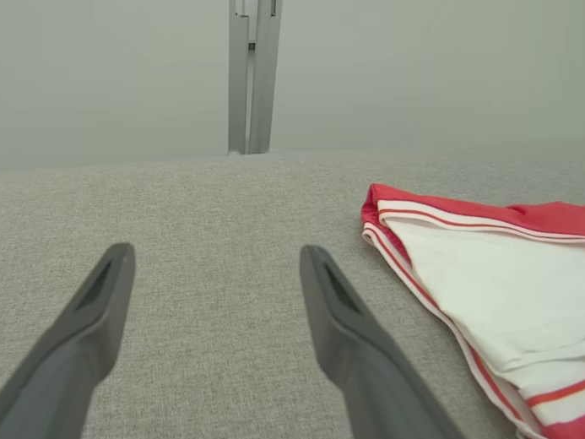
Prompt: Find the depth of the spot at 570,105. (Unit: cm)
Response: Approximately 94.0 centimeters.

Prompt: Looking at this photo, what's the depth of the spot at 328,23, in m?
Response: Around 0.700 meters.

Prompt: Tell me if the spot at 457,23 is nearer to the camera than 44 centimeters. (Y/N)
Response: N

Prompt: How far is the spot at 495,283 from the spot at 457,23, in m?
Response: roughly 0.643 meters

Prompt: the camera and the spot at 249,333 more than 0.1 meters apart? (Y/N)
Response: Y

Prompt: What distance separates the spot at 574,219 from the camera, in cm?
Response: 32.7 centimeters.

